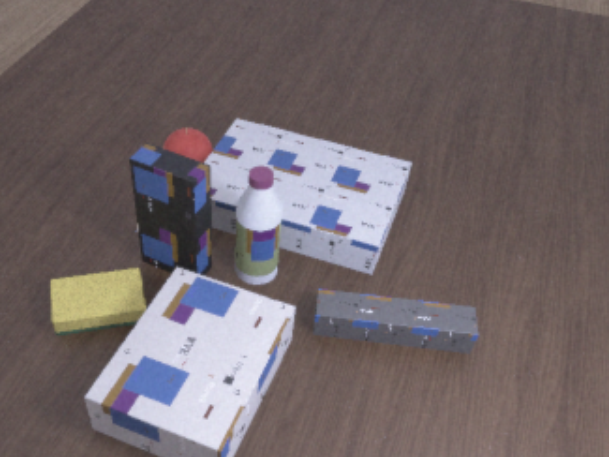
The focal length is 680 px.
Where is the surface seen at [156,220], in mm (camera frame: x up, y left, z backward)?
(10, 187, -842)

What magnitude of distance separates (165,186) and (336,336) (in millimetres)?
278

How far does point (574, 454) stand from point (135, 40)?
42.18 inches

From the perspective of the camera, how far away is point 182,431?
0.650 metres

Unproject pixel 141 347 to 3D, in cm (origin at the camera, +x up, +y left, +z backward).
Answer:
(-13.0, 18.0, -72.3)

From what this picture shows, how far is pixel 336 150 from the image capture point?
104.5 centimetres

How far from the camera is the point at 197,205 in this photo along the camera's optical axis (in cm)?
80.2

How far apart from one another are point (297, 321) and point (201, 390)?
0.200 m

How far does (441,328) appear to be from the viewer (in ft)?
2.682

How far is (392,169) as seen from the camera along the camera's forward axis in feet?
3.351

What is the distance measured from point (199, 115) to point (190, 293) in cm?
47.8

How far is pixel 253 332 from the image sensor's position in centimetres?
75.4

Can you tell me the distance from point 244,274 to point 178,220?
122 millimetres

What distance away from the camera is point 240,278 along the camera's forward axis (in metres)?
0.900

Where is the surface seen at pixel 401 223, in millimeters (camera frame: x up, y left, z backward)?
(5, -141, -1014)

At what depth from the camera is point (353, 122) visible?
120.1cm

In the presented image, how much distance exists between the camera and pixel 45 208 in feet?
3.185
